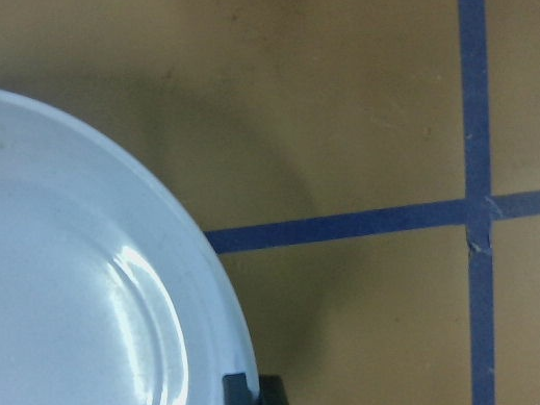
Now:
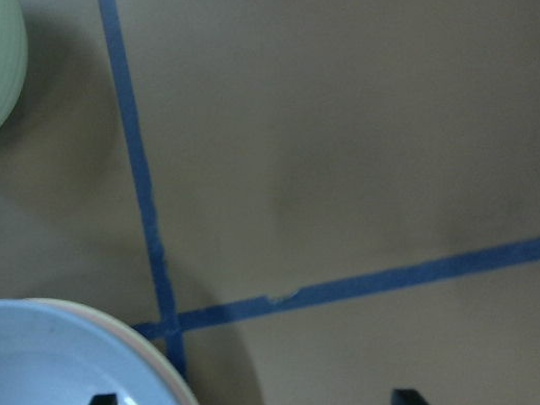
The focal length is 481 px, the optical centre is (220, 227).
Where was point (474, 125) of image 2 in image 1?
out of view
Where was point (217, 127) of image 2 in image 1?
out of view
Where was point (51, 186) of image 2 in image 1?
out of view
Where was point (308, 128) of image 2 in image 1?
out of view
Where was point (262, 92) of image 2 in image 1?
out of view
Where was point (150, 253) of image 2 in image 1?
out of view
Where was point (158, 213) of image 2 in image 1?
out of view
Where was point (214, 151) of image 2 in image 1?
out of view
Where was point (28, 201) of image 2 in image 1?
out of view
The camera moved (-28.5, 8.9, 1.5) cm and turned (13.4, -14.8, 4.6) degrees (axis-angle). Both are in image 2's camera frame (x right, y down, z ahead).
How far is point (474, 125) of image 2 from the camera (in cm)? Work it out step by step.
Same point in image 1: out of view, so can't triangulate
Depth by eye: about 22.2 cm
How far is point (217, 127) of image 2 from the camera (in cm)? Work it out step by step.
Same point in image 1: out of view, so can't triangulate
Depth by eye: about 25.4 cm
